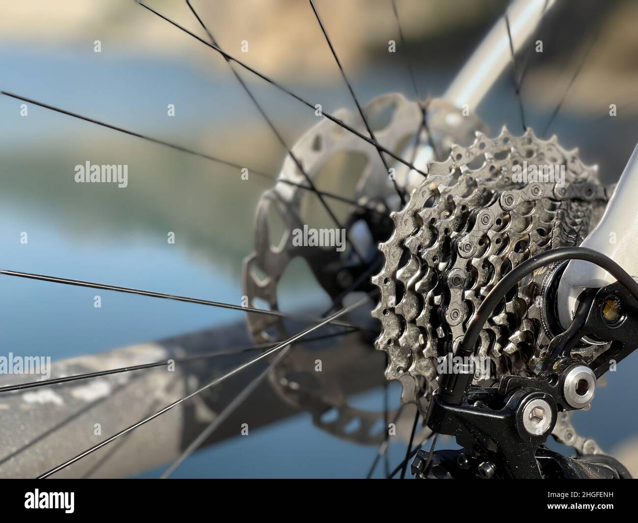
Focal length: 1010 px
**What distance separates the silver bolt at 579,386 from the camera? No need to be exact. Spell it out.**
thirty-seven centimetres

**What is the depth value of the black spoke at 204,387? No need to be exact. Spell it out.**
thirty-nine centimetres

